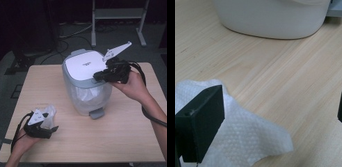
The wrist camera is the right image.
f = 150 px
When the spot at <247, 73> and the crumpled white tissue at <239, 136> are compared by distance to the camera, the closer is the crumpled white tissue at <239, 136>.
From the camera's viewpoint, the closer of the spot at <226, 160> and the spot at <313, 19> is the spot at <226, 160>.
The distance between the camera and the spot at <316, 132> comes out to 14.2 centimetres.
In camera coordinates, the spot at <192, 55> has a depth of 22.6 centimetres.
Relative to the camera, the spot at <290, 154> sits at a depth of 13.5 centimetres.
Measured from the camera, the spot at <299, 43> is 21.6 centimetres away.
